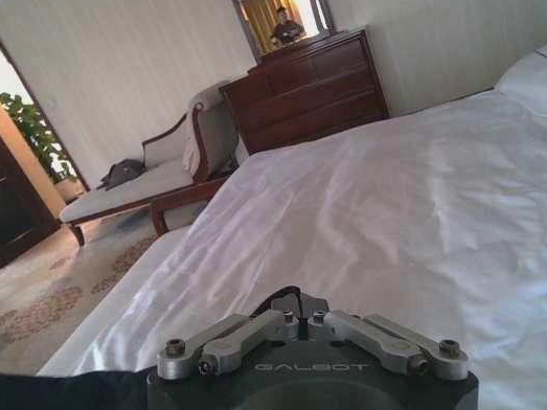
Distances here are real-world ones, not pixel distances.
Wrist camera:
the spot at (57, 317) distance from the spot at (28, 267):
1.52 m
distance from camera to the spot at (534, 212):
0.68 m
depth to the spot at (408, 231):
0.80 m
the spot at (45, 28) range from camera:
3.67 m
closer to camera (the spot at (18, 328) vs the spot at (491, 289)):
the spot at (491, 289)
